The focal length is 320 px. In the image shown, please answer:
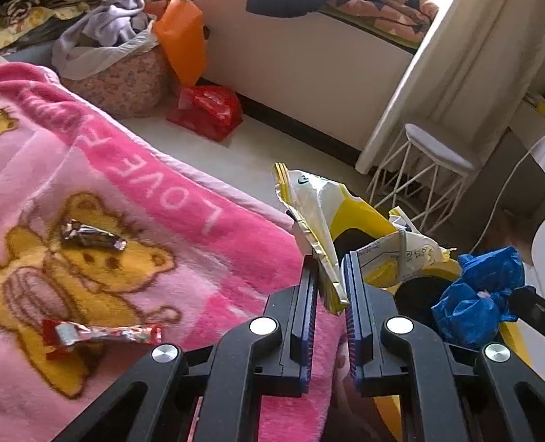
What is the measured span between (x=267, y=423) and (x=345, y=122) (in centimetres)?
143.6

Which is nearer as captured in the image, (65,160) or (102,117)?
(65,160)

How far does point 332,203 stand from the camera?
0.446 ft

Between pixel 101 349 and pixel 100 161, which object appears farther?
pixel 100 161

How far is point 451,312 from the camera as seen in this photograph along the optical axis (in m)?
0.179

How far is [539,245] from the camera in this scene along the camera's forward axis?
2.025ft

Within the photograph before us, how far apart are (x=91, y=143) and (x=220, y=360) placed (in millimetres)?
395

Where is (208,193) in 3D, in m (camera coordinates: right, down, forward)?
(-0.082, -0.033, 0.394)

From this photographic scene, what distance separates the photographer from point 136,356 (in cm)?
23.4

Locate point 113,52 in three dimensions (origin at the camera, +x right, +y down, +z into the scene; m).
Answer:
(-0.701, -0.667, 1.059)

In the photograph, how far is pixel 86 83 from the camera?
3.635 feet

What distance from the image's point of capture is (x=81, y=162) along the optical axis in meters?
0.338

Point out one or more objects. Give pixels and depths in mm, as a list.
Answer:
- brown candy wrapper (91,235): 296 mm
- pink bear blanket (70,183): 318 mm
- blue glove (480,291): 176 mm

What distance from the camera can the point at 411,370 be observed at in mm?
62

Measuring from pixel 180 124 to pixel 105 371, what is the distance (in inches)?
54.09

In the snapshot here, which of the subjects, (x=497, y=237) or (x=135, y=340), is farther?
(x=497, y=237)

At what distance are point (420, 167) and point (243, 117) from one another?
963 millimetres

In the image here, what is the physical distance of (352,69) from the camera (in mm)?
1283
